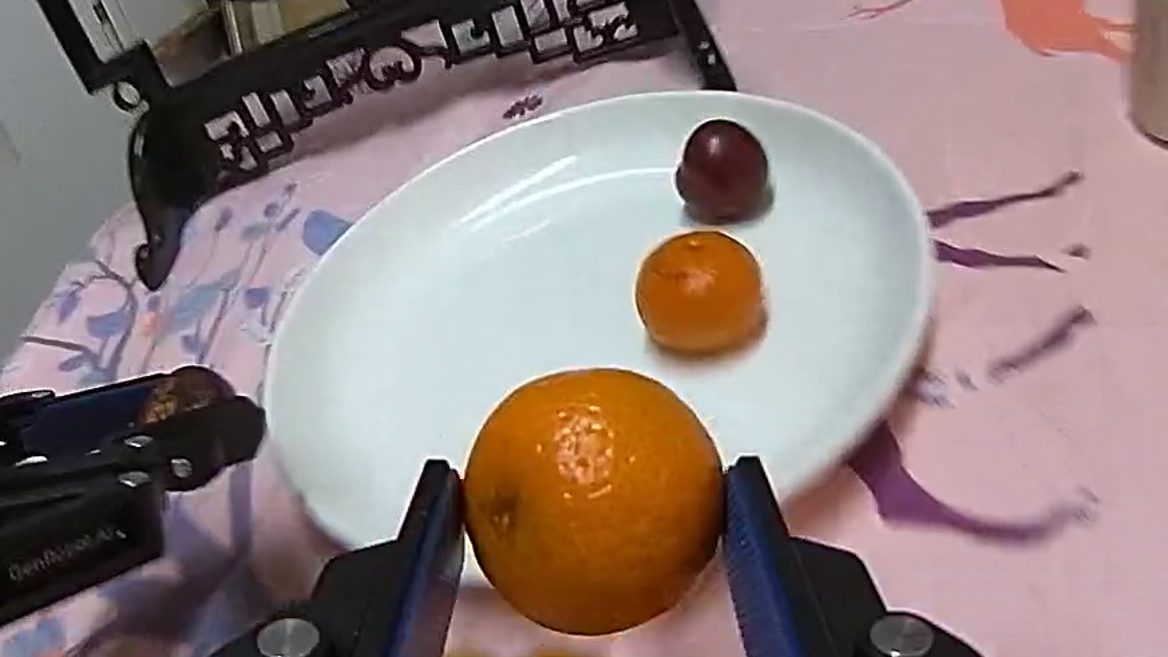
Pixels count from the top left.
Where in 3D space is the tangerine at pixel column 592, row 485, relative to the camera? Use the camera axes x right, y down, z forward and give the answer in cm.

(-0.1, 2.9, 11.0)

